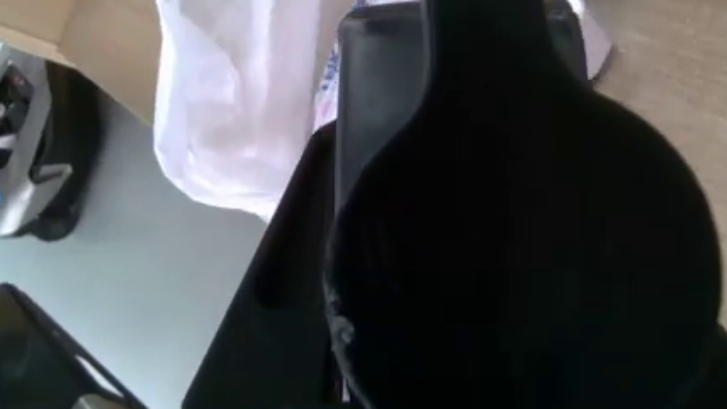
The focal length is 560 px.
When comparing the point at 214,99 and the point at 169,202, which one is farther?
the point at 169,202

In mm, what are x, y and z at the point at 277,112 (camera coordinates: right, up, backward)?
(-63, 68, -407)

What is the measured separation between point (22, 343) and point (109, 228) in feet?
4.231

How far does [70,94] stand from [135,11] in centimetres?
114.1

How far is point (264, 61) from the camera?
1.275 ft

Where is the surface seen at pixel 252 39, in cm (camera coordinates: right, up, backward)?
(-7.6, 11.4, -37.7)

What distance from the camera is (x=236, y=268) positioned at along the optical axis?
142.0cm

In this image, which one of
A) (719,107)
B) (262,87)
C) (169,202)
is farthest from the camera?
(169,202)

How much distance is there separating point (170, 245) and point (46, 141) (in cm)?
48.0

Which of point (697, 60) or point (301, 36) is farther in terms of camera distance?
point (301, 36)

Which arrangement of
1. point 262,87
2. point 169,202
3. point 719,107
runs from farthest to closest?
point 169,202 > point 262,87 > point 719,107

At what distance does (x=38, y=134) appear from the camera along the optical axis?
1595mm

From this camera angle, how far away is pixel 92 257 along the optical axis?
1722mm

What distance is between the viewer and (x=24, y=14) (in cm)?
66.8

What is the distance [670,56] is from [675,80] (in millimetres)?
16

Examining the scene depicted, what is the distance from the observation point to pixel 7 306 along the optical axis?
53.0 centimetres

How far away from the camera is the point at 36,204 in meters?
1.629

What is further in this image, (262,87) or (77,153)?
(77,153)

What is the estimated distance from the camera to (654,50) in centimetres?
32.6

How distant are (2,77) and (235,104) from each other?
65.58 inches

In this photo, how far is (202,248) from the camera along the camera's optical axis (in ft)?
4.896

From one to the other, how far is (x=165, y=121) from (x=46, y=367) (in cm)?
27.4

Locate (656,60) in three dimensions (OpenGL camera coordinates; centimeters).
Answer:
(18.0, 8.8, -32.4)
